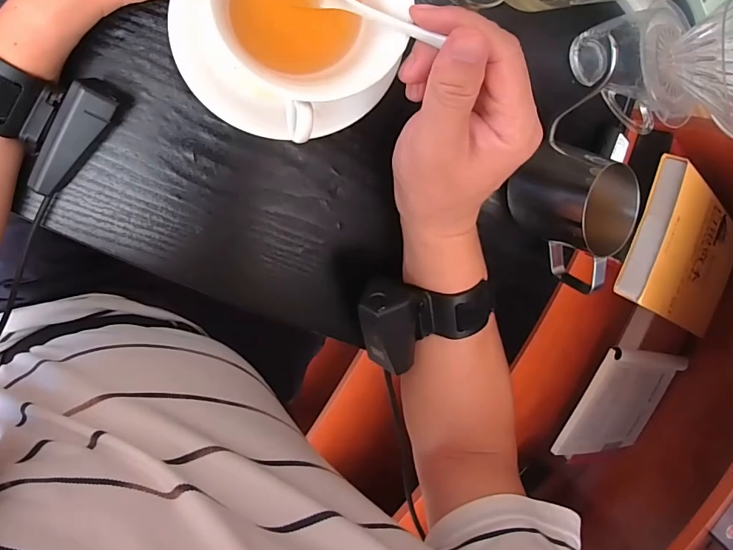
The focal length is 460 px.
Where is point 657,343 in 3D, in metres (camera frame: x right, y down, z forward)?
(0.465, 0.115, 0.607)

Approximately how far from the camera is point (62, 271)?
0.351 m

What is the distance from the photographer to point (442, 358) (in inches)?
12.80

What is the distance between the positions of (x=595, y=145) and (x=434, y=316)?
0.230 meters

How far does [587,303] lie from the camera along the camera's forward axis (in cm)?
56.6

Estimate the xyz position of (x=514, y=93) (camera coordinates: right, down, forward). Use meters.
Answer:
(0.071, -0.081, 0.190)

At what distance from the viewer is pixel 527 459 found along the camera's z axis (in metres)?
0.581

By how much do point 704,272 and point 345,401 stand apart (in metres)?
0.678

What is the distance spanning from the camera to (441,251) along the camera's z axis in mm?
269

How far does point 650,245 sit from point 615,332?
0.667ft

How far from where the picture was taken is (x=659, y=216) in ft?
1.471

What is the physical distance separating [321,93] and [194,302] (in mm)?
278

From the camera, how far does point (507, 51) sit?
17.9 centimetres

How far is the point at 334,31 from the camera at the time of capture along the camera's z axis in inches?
8.99

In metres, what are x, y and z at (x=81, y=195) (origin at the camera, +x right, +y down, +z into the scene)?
(-0.175, -0.048, 0.239)

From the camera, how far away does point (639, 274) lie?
0.460 meters
